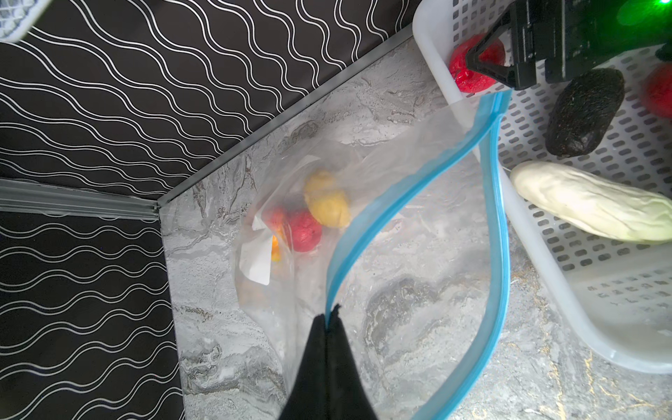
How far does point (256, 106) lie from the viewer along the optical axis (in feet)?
1.44

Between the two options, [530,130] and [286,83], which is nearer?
[530,130]

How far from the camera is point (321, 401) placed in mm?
60

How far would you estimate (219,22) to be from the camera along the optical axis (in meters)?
0.30

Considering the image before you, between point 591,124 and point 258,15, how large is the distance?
1.285ft

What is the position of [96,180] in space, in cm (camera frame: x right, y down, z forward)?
(-45.7, -2.7, 45.7)

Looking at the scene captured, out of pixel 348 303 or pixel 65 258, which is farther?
pixel 65 258

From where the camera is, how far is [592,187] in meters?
0.22

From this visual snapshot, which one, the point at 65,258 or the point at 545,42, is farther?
the point at 65,258

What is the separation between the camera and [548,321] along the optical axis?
255 mm

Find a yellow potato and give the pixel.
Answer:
(327, 203)

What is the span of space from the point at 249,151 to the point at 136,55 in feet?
0.66

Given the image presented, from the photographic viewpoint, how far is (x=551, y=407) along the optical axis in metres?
0.24

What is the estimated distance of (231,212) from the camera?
45.0 cm

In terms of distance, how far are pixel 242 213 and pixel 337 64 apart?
1.006 ft

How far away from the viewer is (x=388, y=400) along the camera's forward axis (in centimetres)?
30.2

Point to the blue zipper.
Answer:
(366, 225)

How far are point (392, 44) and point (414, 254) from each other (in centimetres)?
31.9

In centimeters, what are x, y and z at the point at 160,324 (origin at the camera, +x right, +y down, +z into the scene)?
(-36.4, 25.8, 50.3)

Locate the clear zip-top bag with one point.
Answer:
(418, 233)
